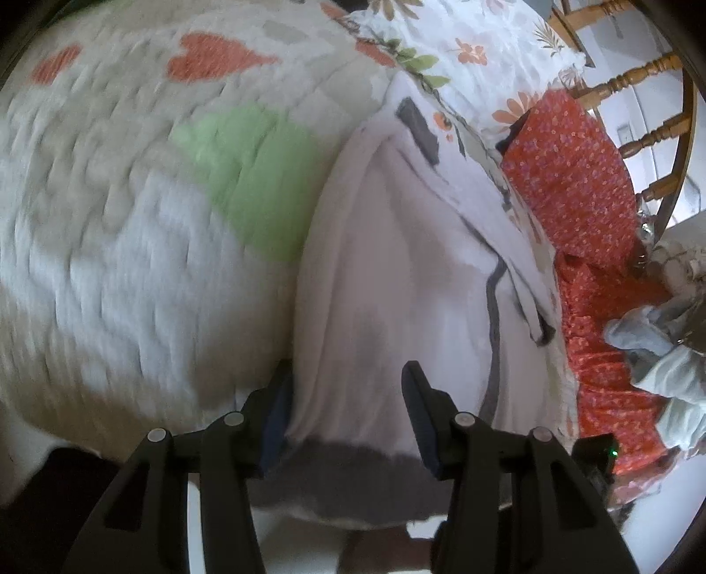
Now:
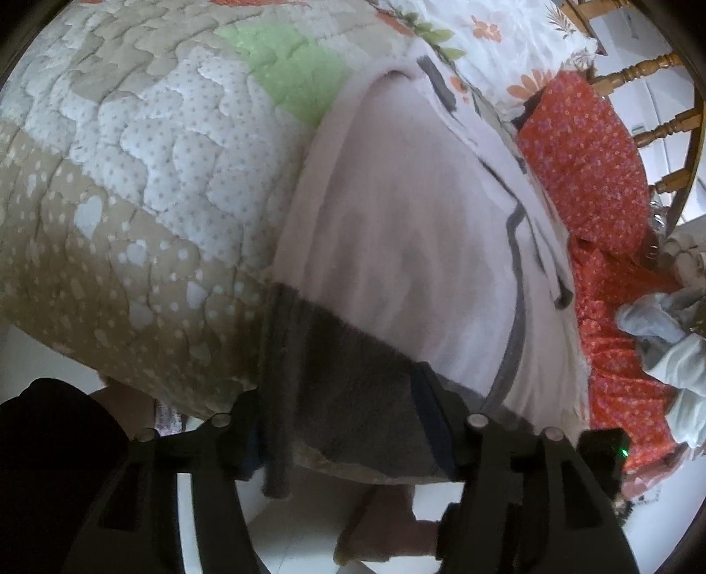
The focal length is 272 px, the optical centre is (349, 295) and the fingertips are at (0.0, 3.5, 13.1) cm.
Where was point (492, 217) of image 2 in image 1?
[473, 282]
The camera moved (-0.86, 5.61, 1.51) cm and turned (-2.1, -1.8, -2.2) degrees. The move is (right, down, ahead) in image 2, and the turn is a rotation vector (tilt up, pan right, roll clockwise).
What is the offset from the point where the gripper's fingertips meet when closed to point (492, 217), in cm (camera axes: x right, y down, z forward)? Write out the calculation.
In image 1: (473, 282)
Lens distortion: too large to triangulate
Estimated depth ≈ 20.1 cm
Right of the camera ≈ 12.1 cm
Down from the camera ≈ -6.6 cm
Offset = (right, down, depth) - fingertips = (12.1, -6.6, 20.1) - (0.0, 3.5, 13.1) = (12.1, -10.1, 7.0) cm
Would the fingertips close on that exact spot? no
